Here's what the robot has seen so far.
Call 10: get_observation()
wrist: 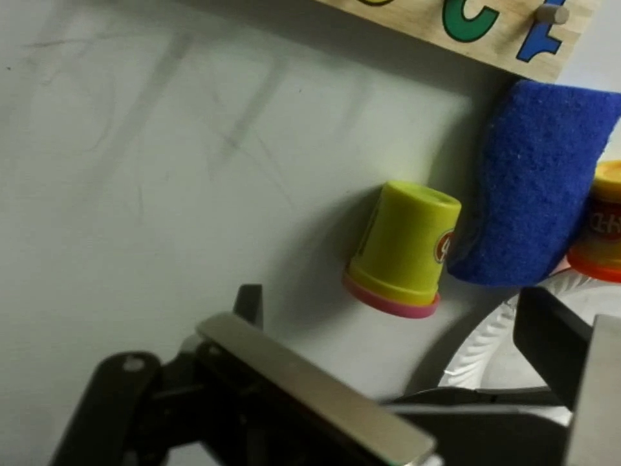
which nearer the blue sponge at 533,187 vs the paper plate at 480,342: the blue sponge
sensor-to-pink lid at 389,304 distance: 21.9cm
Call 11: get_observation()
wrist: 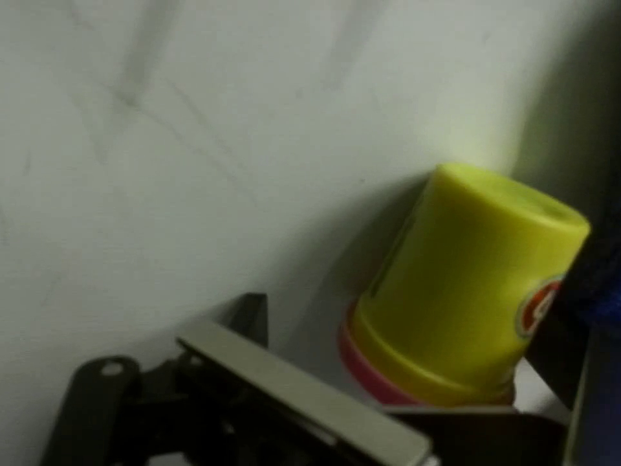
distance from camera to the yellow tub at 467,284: 10.8cm
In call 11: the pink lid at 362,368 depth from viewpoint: 12.0cm
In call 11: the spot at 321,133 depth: 12.7cm
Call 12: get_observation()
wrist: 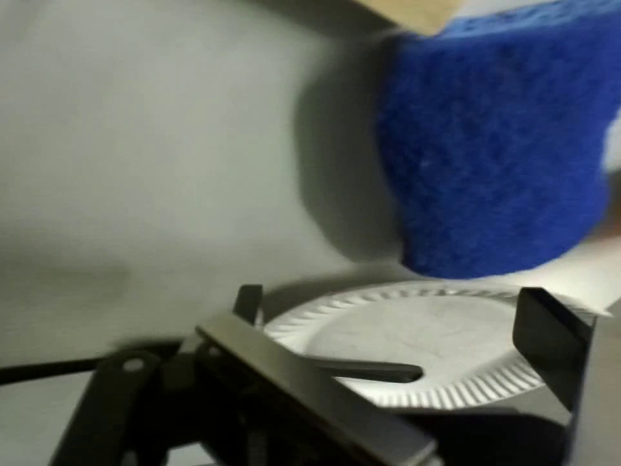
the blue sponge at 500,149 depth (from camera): 14.4cm
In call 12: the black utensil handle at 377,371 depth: 34.8cm
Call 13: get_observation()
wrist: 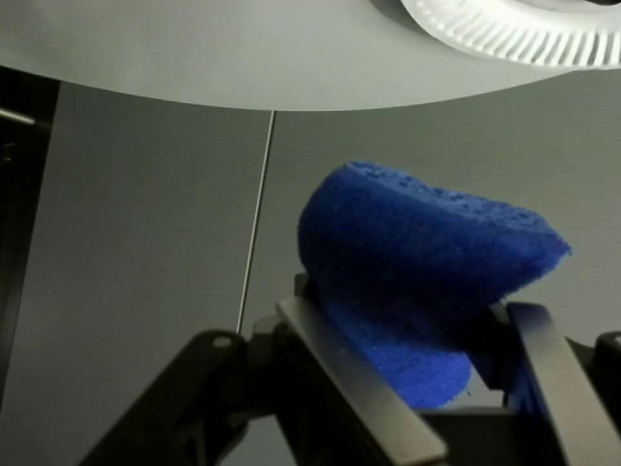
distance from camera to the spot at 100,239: 130.1cm
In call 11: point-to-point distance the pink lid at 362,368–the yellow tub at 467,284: 3.4cm
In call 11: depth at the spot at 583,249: 14.7cm
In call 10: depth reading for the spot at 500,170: 23.2cm
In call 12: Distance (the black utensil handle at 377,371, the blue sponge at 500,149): 24.0cm
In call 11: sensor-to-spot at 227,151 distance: 12.7cm
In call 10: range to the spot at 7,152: 19.2cm
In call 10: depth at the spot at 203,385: 10.8cm
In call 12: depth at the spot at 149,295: 24.3cm
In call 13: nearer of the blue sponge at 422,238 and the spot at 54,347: the blue sponge at 422,238
